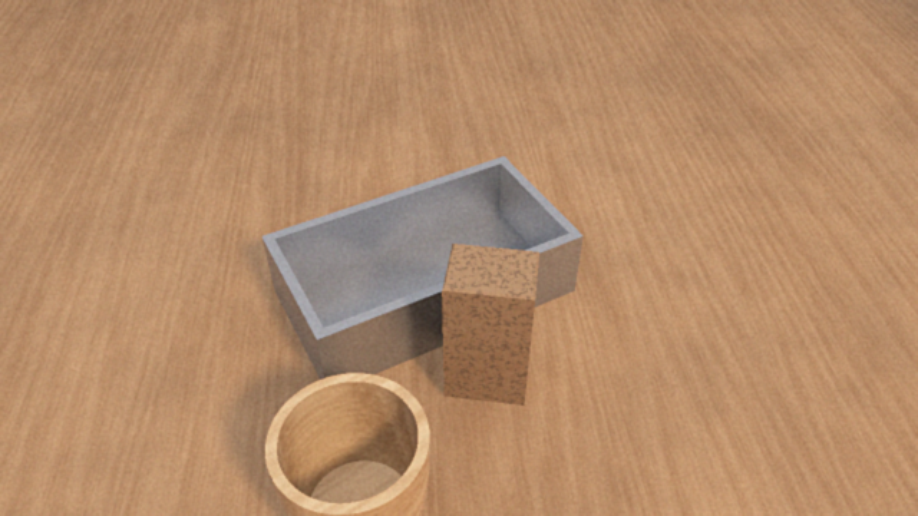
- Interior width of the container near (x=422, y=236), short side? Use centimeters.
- 5.9 centimeters
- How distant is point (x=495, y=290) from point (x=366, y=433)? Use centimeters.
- 7.1 centimeters
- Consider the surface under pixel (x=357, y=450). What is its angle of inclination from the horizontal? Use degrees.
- 80°
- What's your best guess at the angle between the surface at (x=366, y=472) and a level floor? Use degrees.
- 0°
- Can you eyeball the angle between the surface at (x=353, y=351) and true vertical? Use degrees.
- 0°
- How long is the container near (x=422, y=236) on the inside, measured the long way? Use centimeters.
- 11.6 centimeters
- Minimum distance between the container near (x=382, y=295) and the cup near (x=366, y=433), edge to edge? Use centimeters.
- 3.2 centimeters
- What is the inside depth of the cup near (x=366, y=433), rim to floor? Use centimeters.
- 4.4 centimeters
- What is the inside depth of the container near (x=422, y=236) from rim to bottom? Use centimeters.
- 3.1 centimeters
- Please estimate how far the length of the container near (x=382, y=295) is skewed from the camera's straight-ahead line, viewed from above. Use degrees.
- 61°
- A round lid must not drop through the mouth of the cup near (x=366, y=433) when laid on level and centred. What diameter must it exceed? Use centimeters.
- 4.5 centimeters
